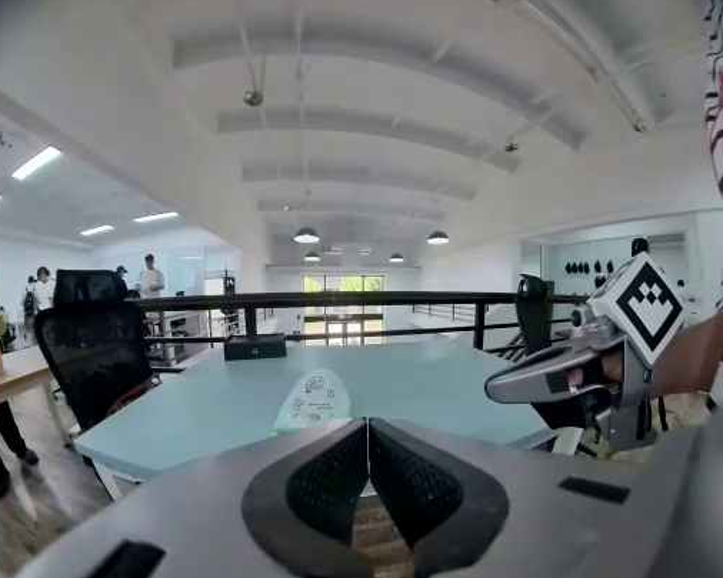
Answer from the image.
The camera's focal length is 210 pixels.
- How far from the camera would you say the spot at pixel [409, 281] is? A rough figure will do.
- roughly 7.2 metres
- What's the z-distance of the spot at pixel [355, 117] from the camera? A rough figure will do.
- roughly 3.2 metres
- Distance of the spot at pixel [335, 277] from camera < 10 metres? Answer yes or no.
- yes
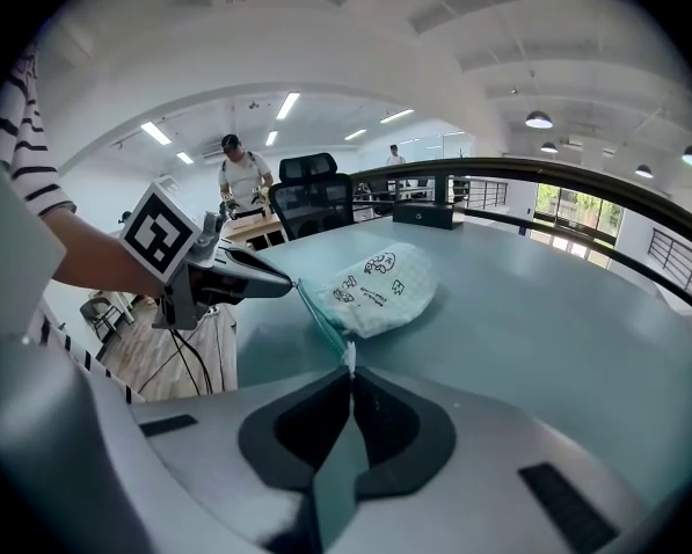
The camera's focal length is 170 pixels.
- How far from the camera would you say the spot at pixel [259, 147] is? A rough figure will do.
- roughly 3.9 metres
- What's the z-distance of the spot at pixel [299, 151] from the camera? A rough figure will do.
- roughly 4.4 metres
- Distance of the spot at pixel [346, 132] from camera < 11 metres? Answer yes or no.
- yes
